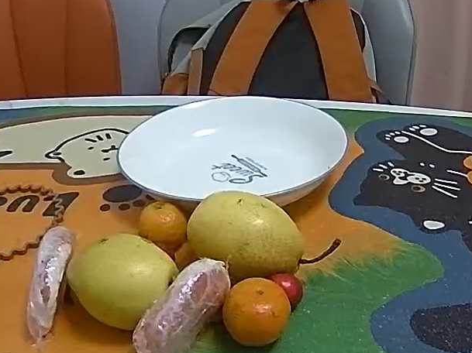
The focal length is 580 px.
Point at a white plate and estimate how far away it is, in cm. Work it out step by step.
Pixel: (274, 148)
Endpoints: (121, 145), (344, 153)
Size in pixels = sqrt((344 - 121)^2 + (153 - 145)^2) = 223 px
Actual size ≈ 20.5 cm
Depth = focal length * actual size / size in pixels = 580 * 20.5 / 223 = 53.3 cm
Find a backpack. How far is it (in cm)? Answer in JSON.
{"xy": [278, 47], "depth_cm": 91.3}
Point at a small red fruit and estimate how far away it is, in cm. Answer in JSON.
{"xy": [287, 281], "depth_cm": 38.1}
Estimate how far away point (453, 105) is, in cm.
166.6
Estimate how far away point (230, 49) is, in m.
0.93
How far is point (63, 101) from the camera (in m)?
0.77
